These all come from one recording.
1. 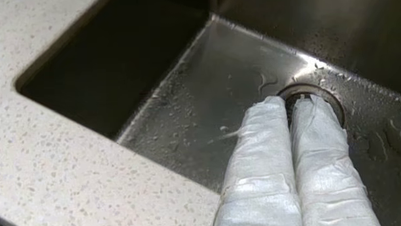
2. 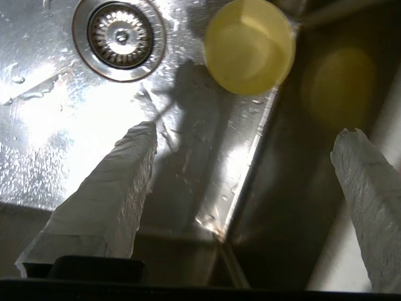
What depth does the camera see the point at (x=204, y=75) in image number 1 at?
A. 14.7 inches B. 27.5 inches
B.
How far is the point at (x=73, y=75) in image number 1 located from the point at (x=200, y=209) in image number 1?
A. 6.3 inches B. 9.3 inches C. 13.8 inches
B.
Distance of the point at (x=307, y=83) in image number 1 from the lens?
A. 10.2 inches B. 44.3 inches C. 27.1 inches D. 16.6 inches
C.
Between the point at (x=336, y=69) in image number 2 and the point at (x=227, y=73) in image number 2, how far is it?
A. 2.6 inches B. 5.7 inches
B.
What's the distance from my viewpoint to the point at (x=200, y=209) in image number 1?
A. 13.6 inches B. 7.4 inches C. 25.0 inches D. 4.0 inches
A.
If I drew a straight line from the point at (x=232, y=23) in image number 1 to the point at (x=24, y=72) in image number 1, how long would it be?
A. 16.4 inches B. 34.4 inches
A.
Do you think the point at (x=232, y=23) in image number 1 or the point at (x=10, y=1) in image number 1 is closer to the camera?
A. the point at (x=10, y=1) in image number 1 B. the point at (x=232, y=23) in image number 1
A.
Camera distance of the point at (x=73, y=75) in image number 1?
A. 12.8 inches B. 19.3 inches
B.
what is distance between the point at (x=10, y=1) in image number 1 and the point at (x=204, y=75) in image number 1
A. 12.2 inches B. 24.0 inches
A.
